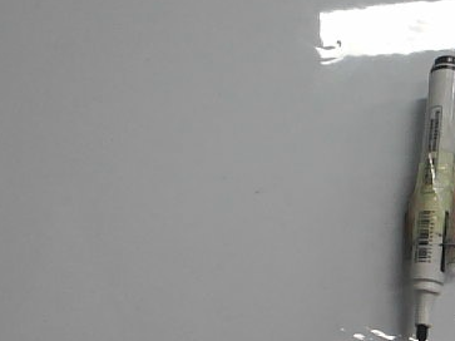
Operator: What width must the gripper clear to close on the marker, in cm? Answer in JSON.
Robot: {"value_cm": 1.8}
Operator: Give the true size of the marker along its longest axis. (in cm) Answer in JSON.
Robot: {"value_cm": 13.1}
